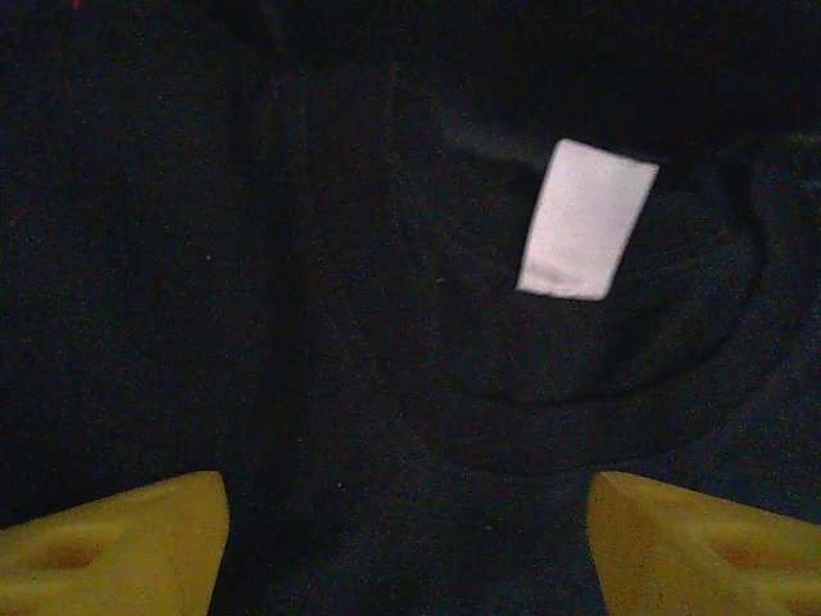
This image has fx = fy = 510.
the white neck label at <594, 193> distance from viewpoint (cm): 16
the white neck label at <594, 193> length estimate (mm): 48
